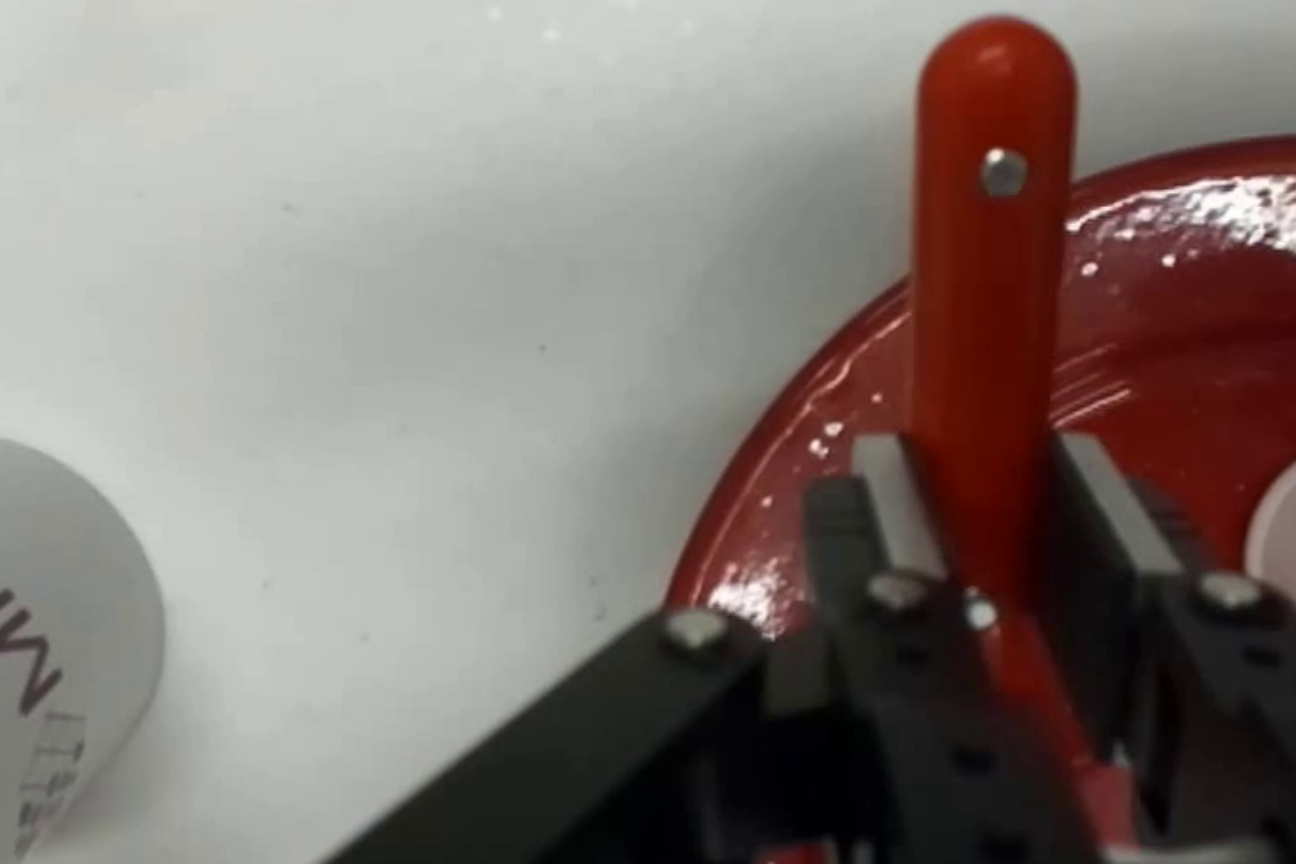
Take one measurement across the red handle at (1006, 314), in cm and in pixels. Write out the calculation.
Real size ≈ 1.6 cm
Edge pixels: (912, 307), (1058, 319)
Size in pixels = √((1058 − 912)² + (319 − 307)²) = 146 px
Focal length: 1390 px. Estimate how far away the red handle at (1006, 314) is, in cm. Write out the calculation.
Distance = focal length × real size ÷ size in pixels = 1390 × 1.6 ÷ 146 = 15.2 cm
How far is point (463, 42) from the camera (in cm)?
26.9
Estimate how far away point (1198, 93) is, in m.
0.273
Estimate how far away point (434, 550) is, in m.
0.291
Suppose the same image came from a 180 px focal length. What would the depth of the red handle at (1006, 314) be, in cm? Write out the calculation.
Distance = focal length × real size ÷ size in pixels = 180 × 1.6 ÷ 146 = 2.0 cm
